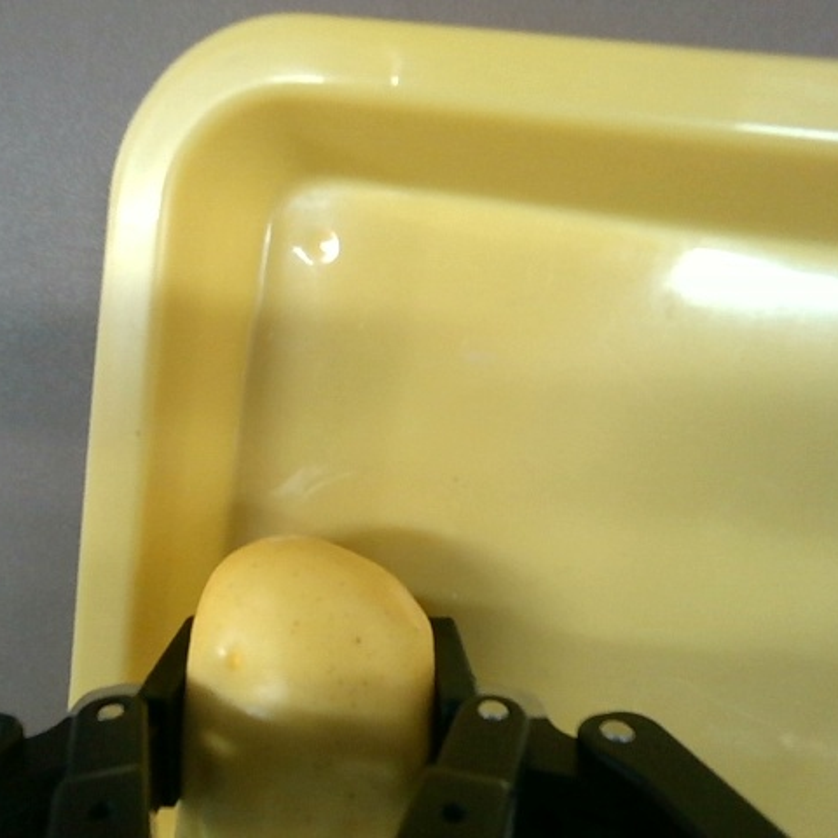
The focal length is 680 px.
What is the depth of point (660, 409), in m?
0.160
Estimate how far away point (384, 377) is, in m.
0.171
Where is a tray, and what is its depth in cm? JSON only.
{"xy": [529, 318], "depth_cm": 16.3}
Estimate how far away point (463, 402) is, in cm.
16.6
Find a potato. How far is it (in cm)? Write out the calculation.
Position in the image: (309, 659)
Edges: (188, 684), (432, 699)
Size in the image = √((432 − 188)² + (699 − 684)²) = 244 px
Physical size ≈ 4.6 cm
Distance = focal length × physical size / size in the image = 680 × 4.6 / 244 = 12.8 cm
